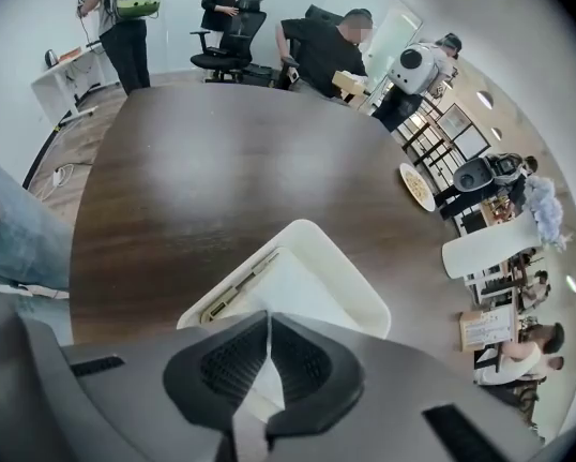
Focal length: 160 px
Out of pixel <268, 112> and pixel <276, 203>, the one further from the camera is pixel <268, 112>.
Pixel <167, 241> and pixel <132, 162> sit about 14.4 cm from each other.
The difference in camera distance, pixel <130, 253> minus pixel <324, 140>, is -19.3 cm.
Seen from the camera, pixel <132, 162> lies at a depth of 16.2 cm.
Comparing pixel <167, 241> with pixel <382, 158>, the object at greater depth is pixel <382, 158>.
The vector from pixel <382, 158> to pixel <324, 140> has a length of 18.6 cm.
